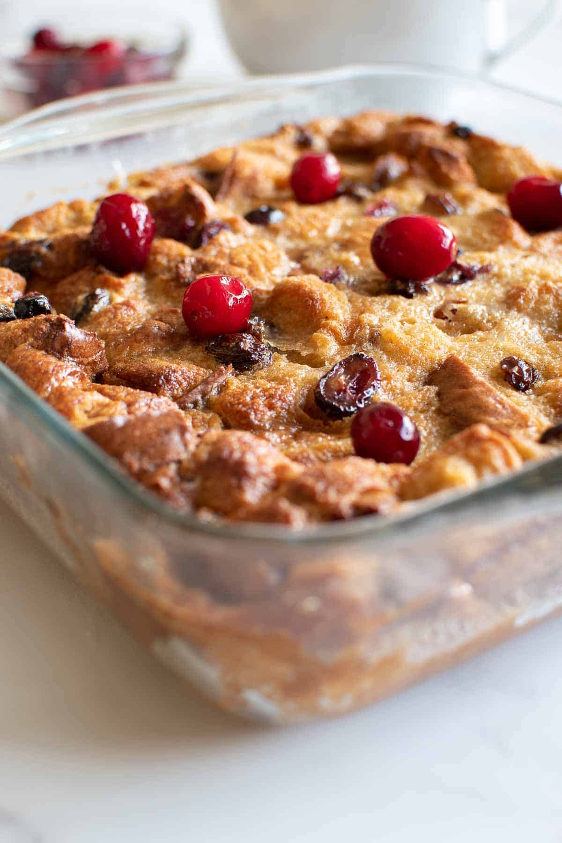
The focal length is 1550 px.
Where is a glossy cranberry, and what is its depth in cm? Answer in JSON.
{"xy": [413, 247], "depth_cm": 34.5}
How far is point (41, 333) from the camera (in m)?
0.32
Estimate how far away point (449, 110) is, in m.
0.45
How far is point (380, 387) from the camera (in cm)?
31.8
